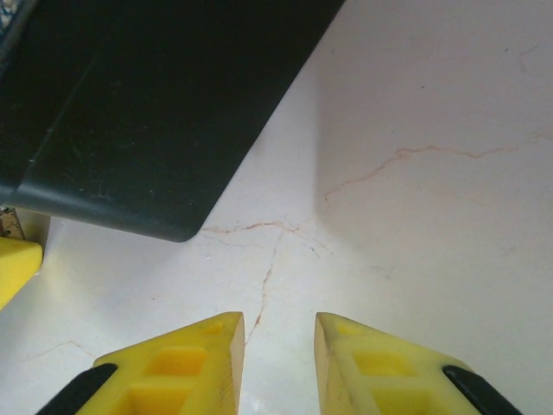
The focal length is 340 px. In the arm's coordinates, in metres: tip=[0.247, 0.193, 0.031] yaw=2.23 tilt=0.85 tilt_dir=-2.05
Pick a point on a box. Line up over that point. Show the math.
Box: at (130, 104)
Going straight down, the gripper lands at: (307, 325)
Error right in the image: about -0.028 m
Error up in the image: about 0.058 m
Image right, in the arm's axes = (cos(yaw), sin(yaw)) = (cos(2.23), sin(2.23)) = (-0.612, 0.790)
Image up, in the arm's axes = (-sin(yaw), cos(yaw)) = (-0.790, -0.612)
Move = error right * image right + error up * image up = -0.028 * (-0.612, 0.790) + 0.058 * (-0.790, -0.612) = (-0.029, -0.058) m
New position = tip + move = (0.247, 0.193) + (-0.029, -0.058) = (0.218, 0.135) m
Distance to move = sqrt((-0.029)^2 + (-0.058)^2) = 0.065 m
Lined up already (within 0.02 m)? 0.065 >= 0.02, so no
